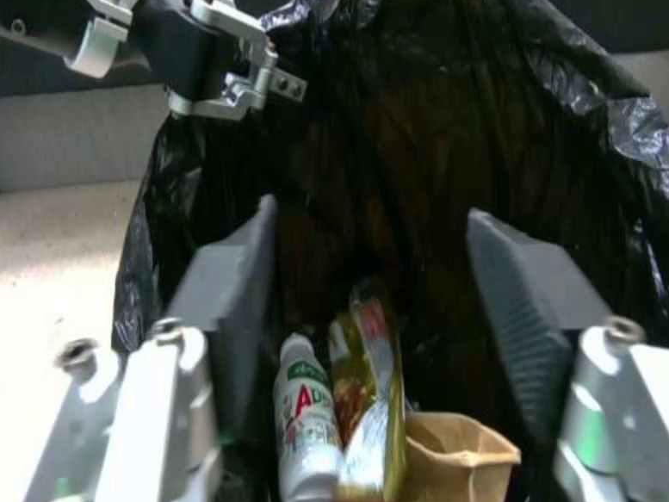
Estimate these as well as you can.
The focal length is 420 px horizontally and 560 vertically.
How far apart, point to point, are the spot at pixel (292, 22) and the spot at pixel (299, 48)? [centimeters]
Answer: 1.2cm
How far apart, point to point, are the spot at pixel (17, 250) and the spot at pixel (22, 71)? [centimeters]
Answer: 24.4cm
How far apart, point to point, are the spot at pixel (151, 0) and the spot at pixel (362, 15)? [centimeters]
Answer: 11.2cm
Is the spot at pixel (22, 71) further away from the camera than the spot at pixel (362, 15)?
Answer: yes
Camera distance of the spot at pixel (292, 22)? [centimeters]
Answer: 23.7cm
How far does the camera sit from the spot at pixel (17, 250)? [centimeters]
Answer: 77.6cm
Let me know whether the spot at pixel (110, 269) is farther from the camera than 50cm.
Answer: yes
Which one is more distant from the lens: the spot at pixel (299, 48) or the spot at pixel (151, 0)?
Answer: the spot at pixel (299, 48)
